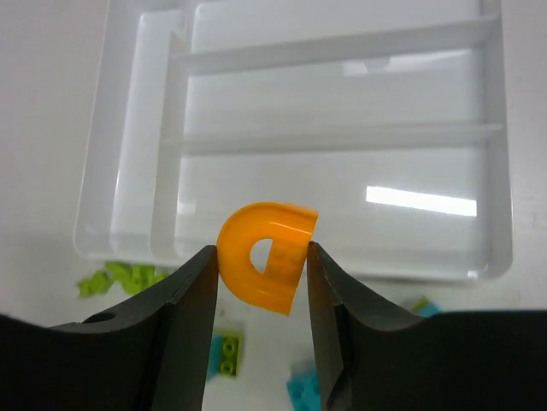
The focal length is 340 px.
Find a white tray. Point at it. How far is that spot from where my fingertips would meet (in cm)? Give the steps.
Where the fingertips would meet: pixel (263, 251), depth ~ 14.9 cm
White tray: pixel (354, 110), depth ~ 28.0 cm
Forward = object depth - fingertip depth = 28.0 - 14.9 = 13.1 cm
Right of the fingertips ~ 7.1 cm
Down from the fingertips ~ -10.0 cm
Straight-line distance = sqrt(forward**2 + right**2 + down**2) = sqrt(13.1**2 + 7.1**2 + (-10.0)**2) = 17.9 cm
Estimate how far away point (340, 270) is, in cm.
10.9
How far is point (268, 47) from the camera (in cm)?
28.1
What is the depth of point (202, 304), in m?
0.11
